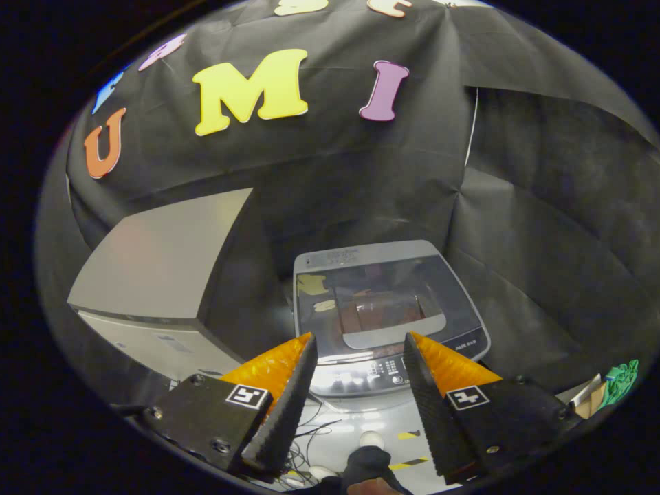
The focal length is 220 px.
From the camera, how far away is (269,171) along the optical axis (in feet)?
2.251

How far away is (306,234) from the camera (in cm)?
93.3

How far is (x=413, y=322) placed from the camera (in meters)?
0.362

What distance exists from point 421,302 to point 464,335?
0.117 meters

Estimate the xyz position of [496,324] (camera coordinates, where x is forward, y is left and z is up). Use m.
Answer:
(0.654, -0.659, -0.363)

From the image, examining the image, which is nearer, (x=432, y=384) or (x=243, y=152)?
(x=432, y=384)

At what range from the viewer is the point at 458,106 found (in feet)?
1.645

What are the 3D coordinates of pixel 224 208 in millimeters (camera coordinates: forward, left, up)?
(335, 178, 73)

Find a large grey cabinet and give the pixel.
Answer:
[161, 275]

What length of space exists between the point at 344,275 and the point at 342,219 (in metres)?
0.507

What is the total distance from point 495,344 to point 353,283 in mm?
771

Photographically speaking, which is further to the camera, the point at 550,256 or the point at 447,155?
the point at 447,155

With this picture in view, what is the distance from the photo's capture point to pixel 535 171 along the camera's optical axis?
0.399 meters

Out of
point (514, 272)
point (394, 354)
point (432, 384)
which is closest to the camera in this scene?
point (432, 384)

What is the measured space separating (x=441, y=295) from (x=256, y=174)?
678mm

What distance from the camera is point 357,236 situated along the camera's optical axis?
1002 mm

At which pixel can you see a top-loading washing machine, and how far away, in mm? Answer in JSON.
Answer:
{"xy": [387, 312], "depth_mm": 386}

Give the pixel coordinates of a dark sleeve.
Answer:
(367, 467)

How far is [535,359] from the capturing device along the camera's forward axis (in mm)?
435

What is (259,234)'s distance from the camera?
421mm
